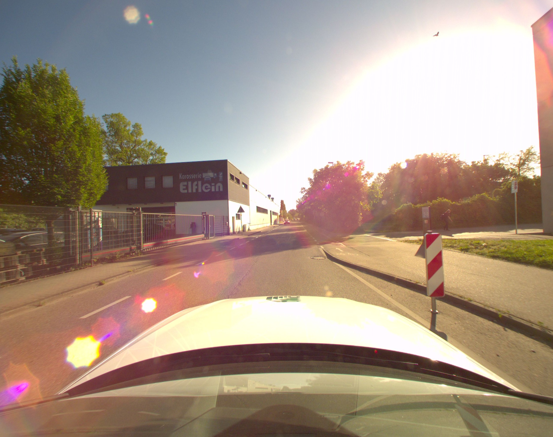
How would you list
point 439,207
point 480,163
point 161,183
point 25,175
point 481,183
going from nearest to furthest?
1. point 25,175
2. point 439,207
3. point 161,183
4. point 481,183
5. point 480,163

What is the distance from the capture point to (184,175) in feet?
75.9

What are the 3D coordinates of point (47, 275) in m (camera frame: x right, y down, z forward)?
(-7.49, 1.85, 6.66)

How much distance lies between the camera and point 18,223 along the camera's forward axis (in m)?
5.48

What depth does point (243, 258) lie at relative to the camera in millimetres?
8548

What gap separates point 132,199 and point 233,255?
20.7m

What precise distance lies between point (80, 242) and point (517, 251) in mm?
14301

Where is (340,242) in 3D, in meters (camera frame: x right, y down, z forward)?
(4.21, 1.71, 14.49)

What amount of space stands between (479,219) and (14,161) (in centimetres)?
3097

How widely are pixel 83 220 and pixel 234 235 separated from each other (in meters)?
13.3

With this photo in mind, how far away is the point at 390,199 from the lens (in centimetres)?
6030

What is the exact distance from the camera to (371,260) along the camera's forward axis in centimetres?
727

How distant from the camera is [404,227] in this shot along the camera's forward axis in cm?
2058

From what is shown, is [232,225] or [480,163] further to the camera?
[480,163]

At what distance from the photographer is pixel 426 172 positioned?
4990cm

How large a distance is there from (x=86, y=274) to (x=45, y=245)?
2195mm

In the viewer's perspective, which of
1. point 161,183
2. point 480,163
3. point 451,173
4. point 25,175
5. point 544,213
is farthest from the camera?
point 451,173

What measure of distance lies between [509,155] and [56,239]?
72.7m

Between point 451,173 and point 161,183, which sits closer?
point 161,183

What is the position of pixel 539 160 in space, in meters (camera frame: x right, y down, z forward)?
(14.15, -3.05, 11.32)

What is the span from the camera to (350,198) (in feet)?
72.6

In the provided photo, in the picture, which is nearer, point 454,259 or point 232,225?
point 454,259

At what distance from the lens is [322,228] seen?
104 ft
